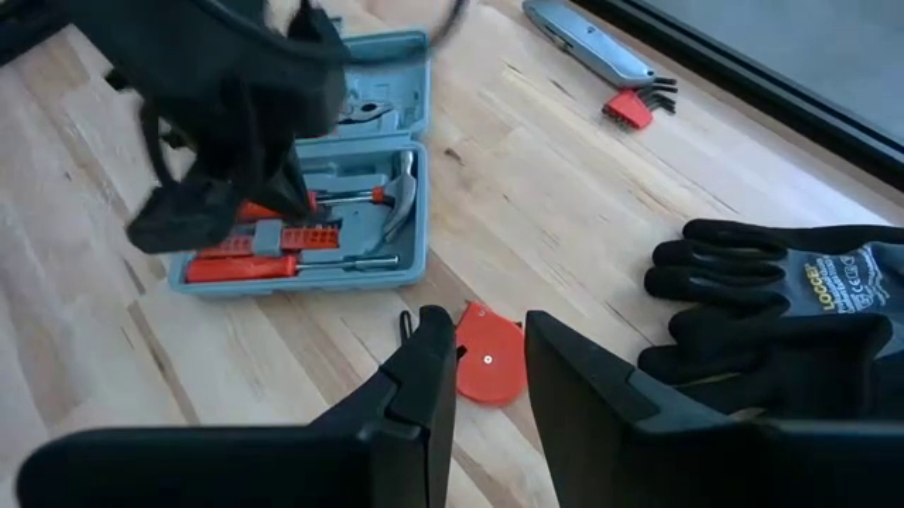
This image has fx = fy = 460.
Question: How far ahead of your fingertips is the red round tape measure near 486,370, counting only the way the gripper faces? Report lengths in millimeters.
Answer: 157 mm

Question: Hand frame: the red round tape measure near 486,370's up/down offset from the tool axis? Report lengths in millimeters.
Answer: down: 119 mm

